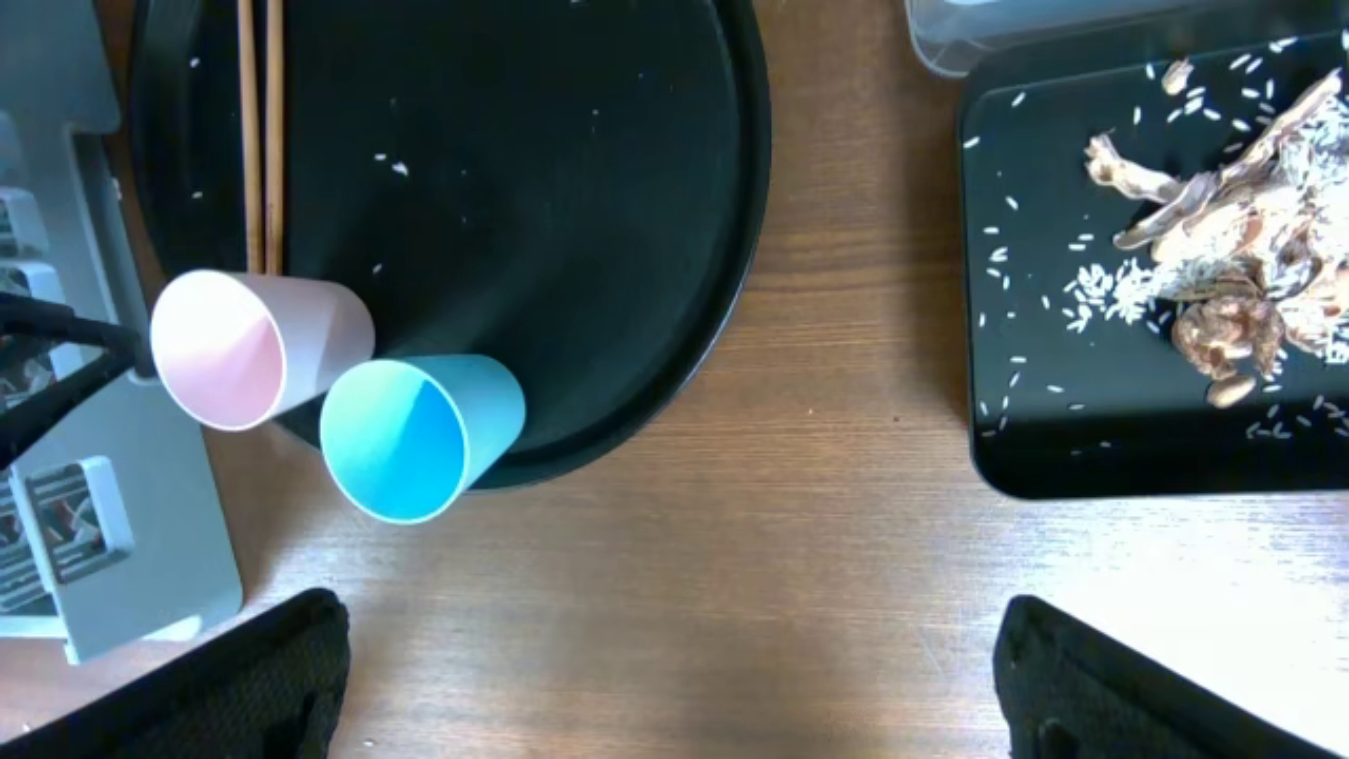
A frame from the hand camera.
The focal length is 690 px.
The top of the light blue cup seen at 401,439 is 8.7cm above the table.
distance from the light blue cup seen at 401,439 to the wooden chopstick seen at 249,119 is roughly 20.5cm
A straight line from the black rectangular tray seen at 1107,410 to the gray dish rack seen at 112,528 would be 53.9cm long.
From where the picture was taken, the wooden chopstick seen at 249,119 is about 38.3cm away.
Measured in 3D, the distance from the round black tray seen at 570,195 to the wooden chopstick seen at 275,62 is 18.4cm.
